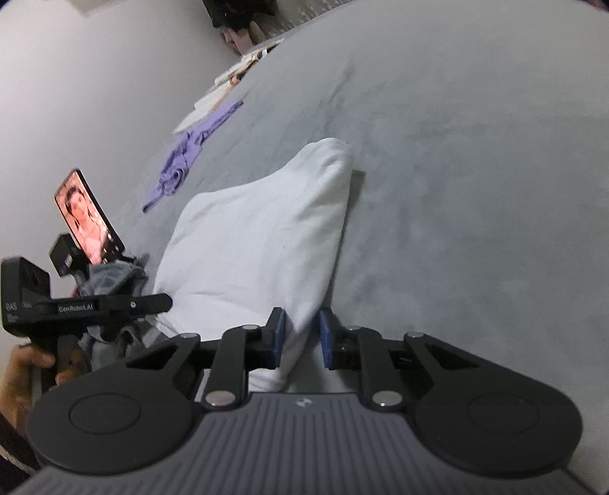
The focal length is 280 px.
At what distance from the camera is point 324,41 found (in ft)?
1.91

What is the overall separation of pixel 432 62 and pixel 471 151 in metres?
0.18

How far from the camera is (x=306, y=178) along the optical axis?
0.635 feet

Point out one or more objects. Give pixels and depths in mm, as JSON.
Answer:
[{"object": "white garment", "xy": [258, 244], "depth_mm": 188}]

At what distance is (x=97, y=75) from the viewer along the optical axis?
1201mm

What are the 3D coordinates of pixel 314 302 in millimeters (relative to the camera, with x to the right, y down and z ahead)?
(4, 28, 145)

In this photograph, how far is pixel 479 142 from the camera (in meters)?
0.16

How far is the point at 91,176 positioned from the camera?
1.29m

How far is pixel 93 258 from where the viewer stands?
35.2 centimetres

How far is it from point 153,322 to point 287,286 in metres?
0.20

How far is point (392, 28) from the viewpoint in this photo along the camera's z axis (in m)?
0.39

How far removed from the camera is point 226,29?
182.5 centimetres

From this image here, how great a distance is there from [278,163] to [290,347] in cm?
21.6

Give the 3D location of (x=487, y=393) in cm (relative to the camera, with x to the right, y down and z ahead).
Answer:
(4.3, 3.4, 5.1)

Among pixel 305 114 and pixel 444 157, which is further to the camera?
pixel 305 114

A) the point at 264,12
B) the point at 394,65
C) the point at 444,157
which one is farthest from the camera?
the point at 264,12

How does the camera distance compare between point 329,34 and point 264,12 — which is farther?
point 264,12

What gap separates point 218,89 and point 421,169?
1.14 metres
